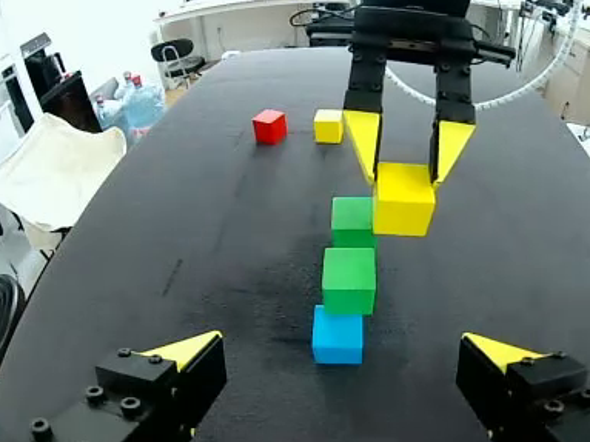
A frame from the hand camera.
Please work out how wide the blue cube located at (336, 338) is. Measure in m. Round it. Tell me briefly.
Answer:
The physical width of the blue cube located at (336, 338) comes out to 0.03 m.
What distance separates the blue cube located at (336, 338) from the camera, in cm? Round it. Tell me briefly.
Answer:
The depth of the blue cube located at (336, 338) is 19 cm.
